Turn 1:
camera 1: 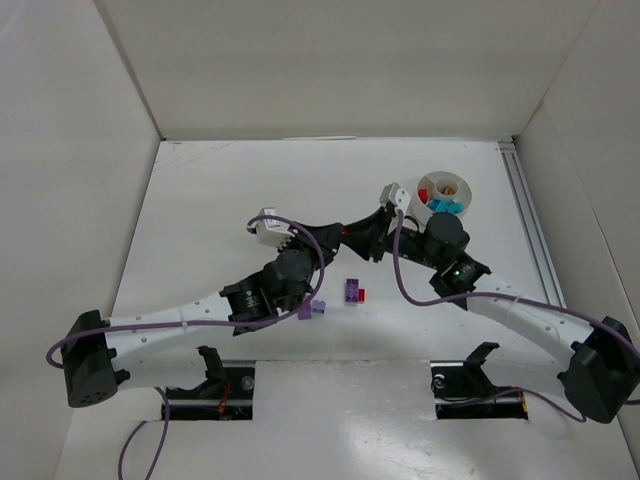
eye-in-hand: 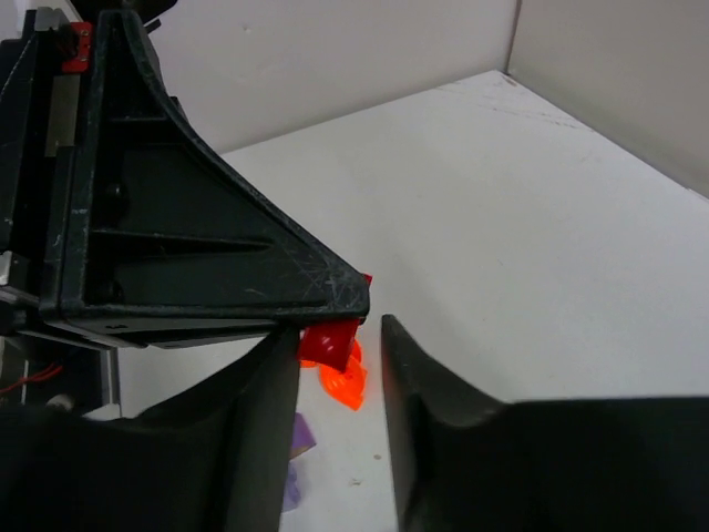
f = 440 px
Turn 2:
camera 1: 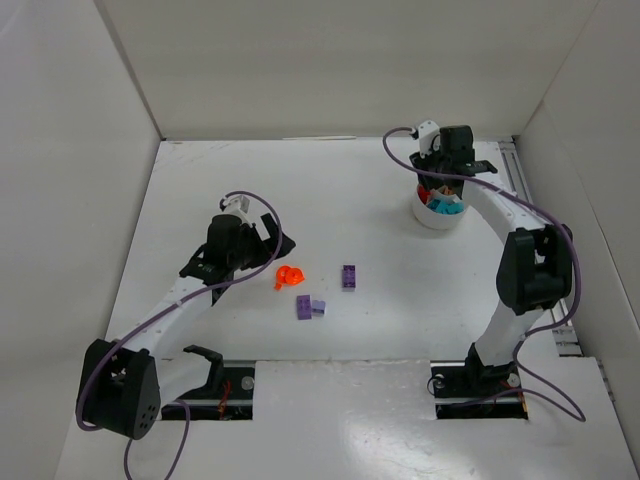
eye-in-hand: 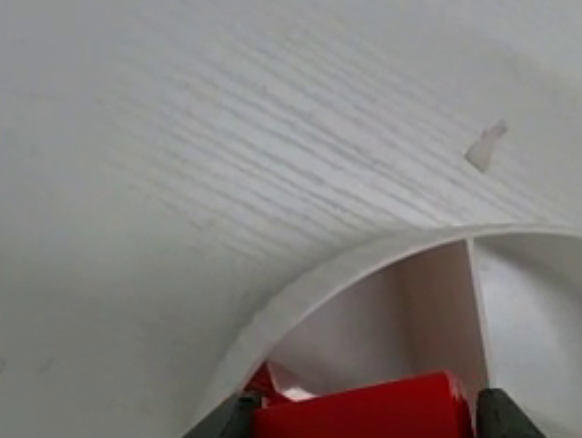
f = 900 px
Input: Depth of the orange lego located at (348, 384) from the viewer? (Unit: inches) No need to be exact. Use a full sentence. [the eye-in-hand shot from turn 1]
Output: Looking through the camera, the orange lego located at (348, 384) is about 16 in away.
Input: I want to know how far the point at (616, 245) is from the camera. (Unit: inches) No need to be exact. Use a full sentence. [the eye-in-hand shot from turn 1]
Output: Judging by eye, the point at (616, 245) is 19 in from the camera.
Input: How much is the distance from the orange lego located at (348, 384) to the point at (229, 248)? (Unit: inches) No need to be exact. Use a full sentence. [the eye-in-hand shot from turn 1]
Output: The orange lego located at (348, 384) and the point at (229, 248) are 11 in apart.
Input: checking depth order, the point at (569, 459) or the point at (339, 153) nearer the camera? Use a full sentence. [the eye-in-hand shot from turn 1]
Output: Between the point at (339, 153) and the point at (569, 459), the nearer to the camera turns out to be the point at (569, 459).
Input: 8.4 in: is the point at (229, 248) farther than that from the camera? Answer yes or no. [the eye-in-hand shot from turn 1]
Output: no
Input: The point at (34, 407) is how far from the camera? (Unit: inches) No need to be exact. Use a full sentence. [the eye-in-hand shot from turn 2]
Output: Relative to the camera, the point at (34, 407) sits at a depth of 11 in.
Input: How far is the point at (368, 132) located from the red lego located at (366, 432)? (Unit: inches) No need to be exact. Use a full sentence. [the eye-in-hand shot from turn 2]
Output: The actual distance between the point at (368, 132) and the red lego located at (366, 432) is close to 6 in.
